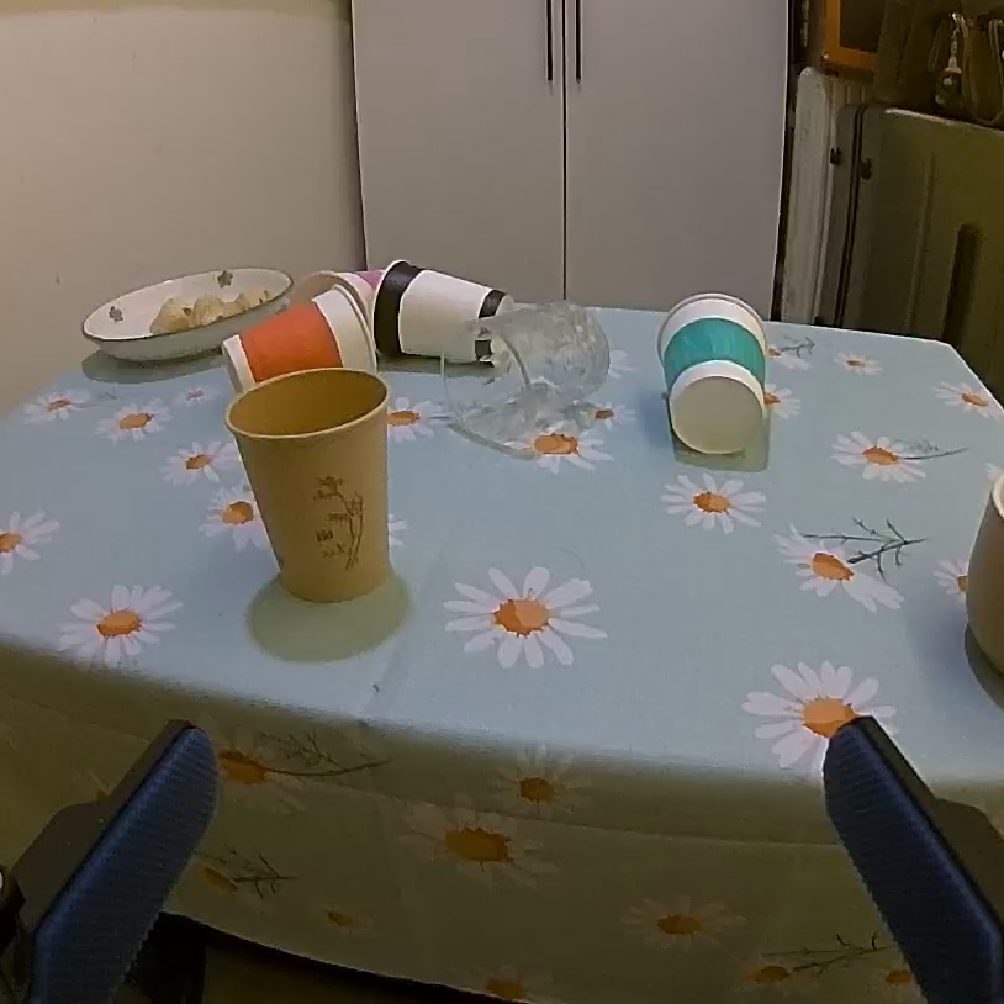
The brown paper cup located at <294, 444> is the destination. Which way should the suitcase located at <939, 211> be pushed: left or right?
Left
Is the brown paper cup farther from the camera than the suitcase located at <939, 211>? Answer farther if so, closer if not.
Closer
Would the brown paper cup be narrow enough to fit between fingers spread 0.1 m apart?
Yes
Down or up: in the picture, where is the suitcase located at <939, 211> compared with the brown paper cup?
Up
